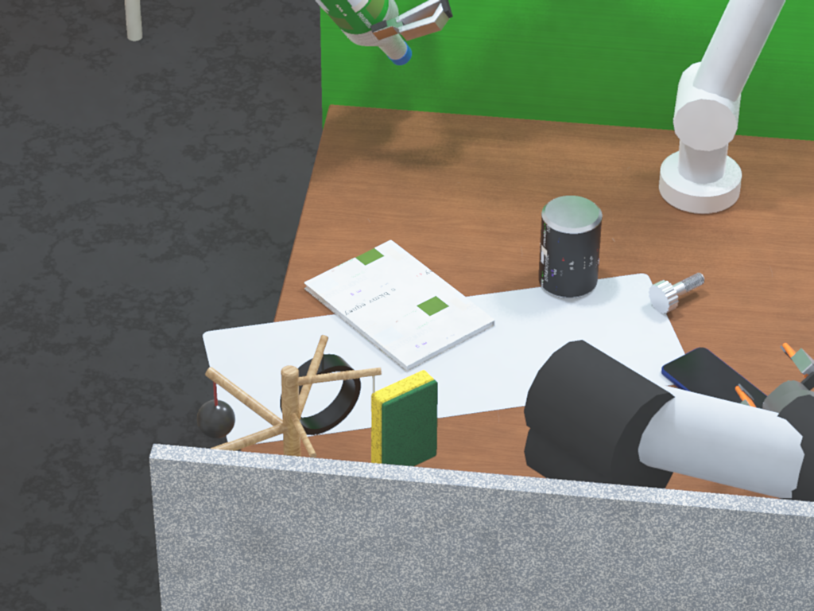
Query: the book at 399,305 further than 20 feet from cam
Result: No.
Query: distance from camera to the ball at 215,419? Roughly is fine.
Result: Approximately 9 feet.
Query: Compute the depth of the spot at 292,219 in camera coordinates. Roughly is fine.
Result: Roughly 14 feet from the viewpoint.
